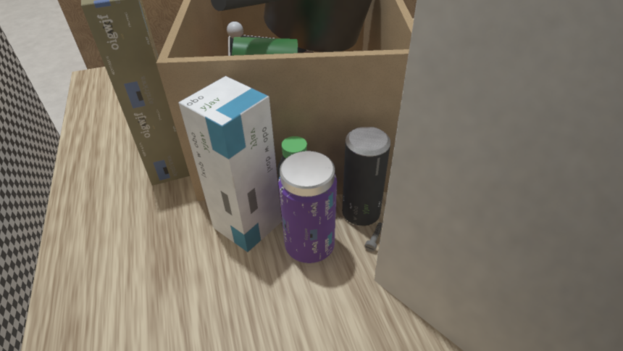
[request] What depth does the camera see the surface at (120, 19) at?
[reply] 47.3cm
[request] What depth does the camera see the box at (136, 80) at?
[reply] 52.4cm
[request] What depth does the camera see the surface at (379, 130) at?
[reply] 50.8cm
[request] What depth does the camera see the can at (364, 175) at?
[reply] 50.4cm
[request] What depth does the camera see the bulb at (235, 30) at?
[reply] 70.6cm
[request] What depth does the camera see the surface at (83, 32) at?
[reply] 100.0cm
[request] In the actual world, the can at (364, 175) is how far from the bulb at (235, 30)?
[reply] 36.8cm
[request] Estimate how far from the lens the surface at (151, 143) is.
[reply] 58.9cm
